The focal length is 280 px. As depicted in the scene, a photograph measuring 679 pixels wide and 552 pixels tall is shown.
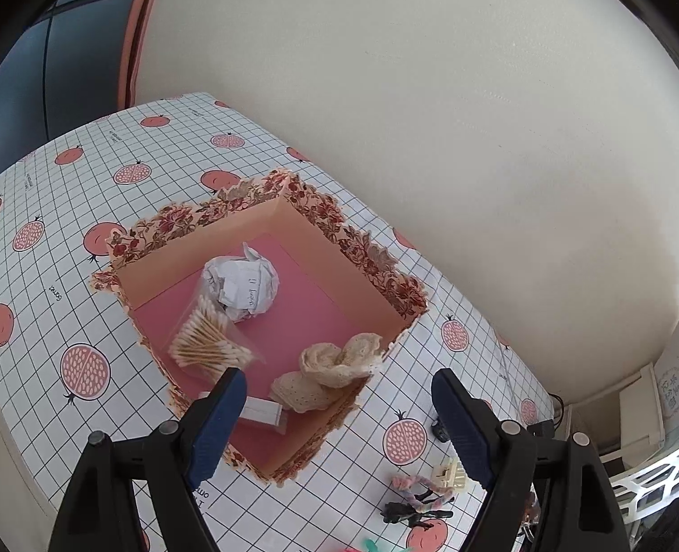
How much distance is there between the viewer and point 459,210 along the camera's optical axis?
50.3 cm

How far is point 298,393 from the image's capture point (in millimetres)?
229

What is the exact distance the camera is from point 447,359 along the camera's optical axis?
0.405m

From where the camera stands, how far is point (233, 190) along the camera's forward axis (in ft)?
0.846

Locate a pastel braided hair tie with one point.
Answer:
(417, 487)

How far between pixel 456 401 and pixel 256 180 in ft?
0.902

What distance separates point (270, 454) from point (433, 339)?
0.299 meters

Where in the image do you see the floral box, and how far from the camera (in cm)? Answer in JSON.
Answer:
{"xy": [375, 259], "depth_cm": 30.3}

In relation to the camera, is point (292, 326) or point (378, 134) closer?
point (292, 326)

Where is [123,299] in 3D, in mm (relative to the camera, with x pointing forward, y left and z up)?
(162, 165, -14)

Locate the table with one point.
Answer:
[68, 191]

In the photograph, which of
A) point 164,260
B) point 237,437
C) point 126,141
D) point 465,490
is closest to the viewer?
point 237,437

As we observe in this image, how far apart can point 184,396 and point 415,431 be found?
11.30 inches

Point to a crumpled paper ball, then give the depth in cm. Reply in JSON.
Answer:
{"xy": [243, 281], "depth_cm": 25.6}

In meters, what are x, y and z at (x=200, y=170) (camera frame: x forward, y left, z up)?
(0.418, 0.242, 0.190)

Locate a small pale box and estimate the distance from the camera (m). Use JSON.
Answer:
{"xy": [259, 412], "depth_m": 0.204}

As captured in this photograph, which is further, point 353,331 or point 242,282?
point 353,331

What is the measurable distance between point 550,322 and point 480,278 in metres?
0.202

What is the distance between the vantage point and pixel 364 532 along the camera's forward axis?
8.14 inches

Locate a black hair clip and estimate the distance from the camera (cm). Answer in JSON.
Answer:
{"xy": [410, 513], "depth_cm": 21.3}

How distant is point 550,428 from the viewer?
372 mm

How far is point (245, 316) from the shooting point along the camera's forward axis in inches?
11.31

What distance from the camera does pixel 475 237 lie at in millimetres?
509
